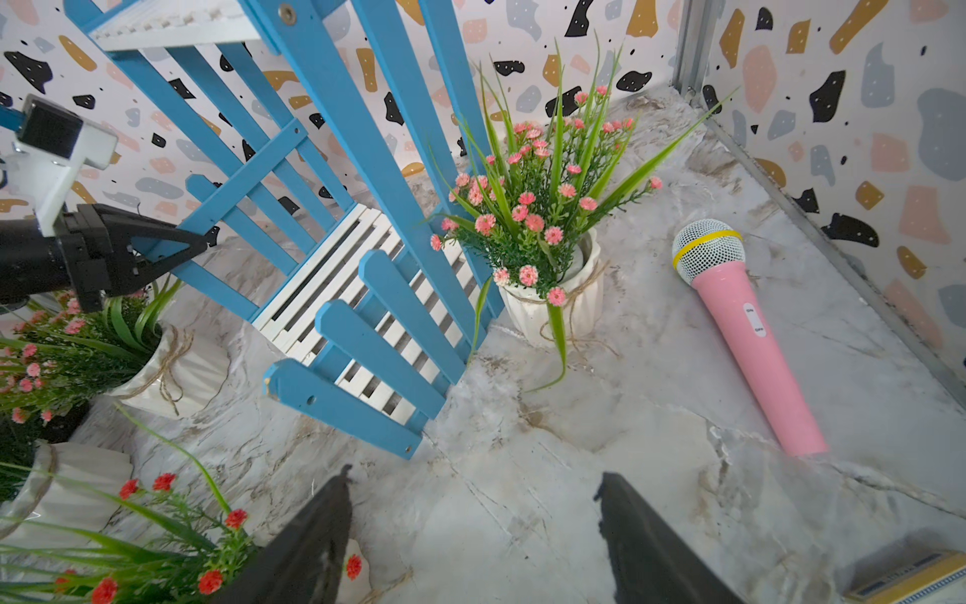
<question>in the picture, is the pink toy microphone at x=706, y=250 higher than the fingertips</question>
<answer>Yes.</answer>
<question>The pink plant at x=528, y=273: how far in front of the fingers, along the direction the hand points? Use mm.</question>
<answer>The pink plant at x=528, y=273: 116 mm.</answer>
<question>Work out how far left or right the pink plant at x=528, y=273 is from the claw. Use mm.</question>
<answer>Around 28 mm to the right.</answer>
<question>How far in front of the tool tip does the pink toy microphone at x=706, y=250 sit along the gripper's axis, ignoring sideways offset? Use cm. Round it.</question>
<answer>20 cm along the approach axis.</answer>
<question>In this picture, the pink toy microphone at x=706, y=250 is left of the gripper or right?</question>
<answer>Confirmed: right.</answer>
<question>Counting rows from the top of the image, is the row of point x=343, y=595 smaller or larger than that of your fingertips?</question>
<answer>The row number is larger for point x=343, y=595.</answer>
